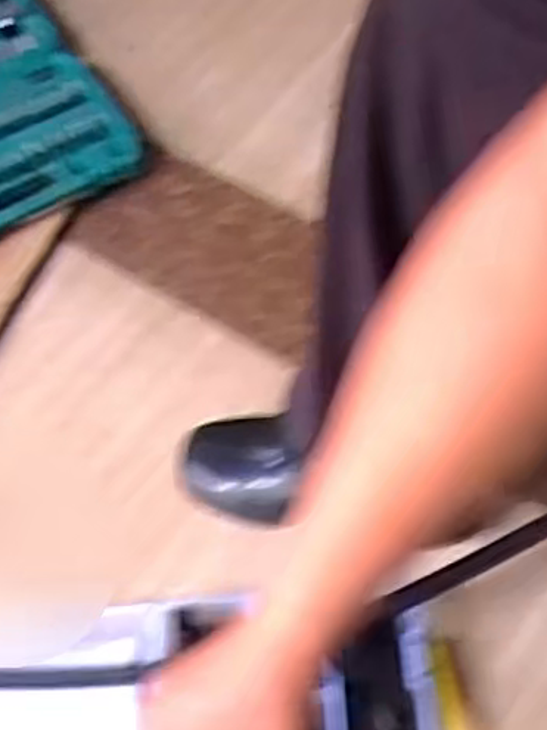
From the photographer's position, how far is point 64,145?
40.27 inches

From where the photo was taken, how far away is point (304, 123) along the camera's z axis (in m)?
1.082

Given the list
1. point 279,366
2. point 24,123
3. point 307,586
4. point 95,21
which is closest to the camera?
point 307,586

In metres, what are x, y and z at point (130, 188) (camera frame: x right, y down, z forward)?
(-0.145, -0.176, 1.014)

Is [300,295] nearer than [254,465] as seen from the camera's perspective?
No

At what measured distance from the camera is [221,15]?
1205mm

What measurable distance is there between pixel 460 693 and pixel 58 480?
387mm

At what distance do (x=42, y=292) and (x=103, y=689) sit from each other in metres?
0.405

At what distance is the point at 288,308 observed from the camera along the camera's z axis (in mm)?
915

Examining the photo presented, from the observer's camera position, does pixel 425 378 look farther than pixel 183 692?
No

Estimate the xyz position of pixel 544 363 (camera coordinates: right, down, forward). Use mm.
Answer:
(98, 0, 356)

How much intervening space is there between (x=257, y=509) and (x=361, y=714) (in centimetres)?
18.2

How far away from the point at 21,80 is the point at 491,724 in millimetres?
803

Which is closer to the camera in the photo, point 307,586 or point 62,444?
point 307,586

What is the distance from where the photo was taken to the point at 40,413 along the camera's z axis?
34.83 inches

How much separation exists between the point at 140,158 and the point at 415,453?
706 millimetres

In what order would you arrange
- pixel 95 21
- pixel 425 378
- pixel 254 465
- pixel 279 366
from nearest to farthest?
pixel 425 378, pixel 254 465, pixel 279 366, pixel 95 21

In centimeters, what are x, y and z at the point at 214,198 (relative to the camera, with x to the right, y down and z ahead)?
(-6.0, -16.7, 102.1)

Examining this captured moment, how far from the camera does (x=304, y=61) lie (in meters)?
1.158

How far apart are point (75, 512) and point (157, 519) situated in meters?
0.071

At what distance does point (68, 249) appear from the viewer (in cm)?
98.2

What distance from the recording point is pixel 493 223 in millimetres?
336

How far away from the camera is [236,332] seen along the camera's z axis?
0.923 m
